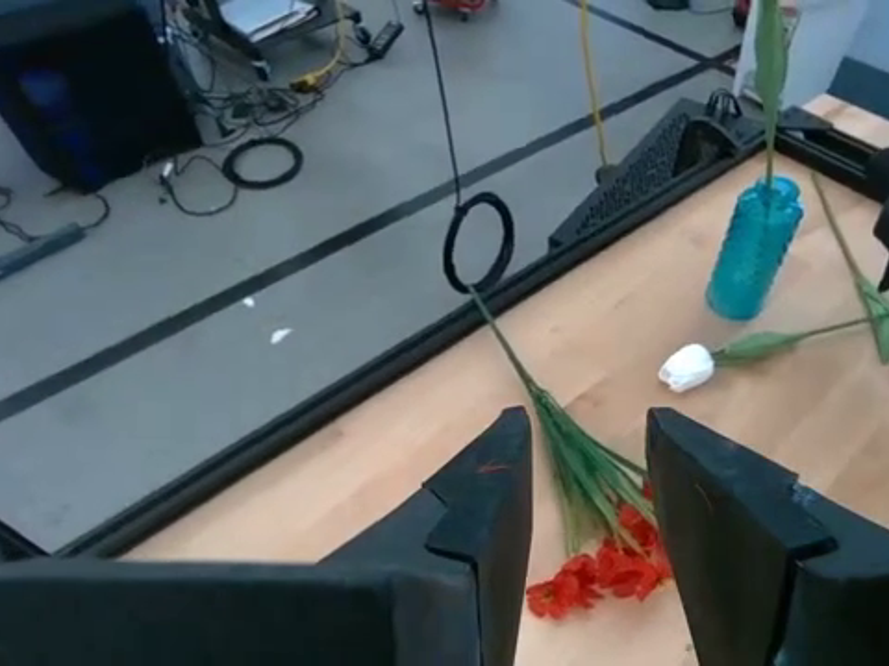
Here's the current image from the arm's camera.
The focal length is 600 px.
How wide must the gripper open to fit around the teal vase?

About 5.2 cm.

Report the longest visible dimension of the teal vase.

About 14.0 cm.

